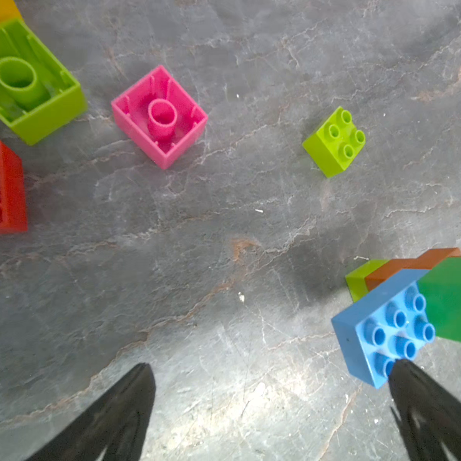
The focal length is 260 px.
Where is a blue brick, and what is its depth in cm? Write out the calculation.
Location: (383, 329)
Opposite edges: (345, 360), (425, 303)
Apparent size = sqrt((425 - 345)^2 + (360 - 303)^2) = 98 px
True size: about 5.2 cm
Distance from the camera = focal length * true size / apparent size = 260 * 5.2 / 98 = 13.8 cm
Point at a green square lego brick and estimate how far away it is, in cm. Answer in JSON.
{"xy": [460, 287], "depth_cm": 12.2}
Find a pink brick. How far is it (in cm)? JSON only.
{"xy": [158, 114], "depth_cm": 13.1}
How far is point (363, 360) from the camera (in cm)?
12.5
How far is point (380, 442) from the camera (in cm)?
19.4
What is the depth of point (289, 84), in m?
0.188
